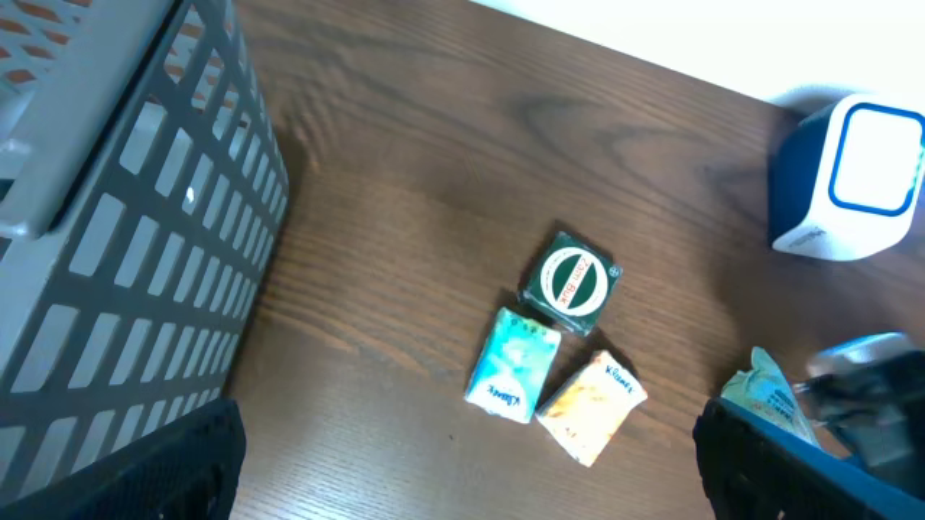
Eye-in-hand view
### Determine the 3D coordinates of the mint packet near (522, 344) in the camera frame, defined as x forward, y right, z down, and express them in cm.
(35.8, 4.3, 6.4)

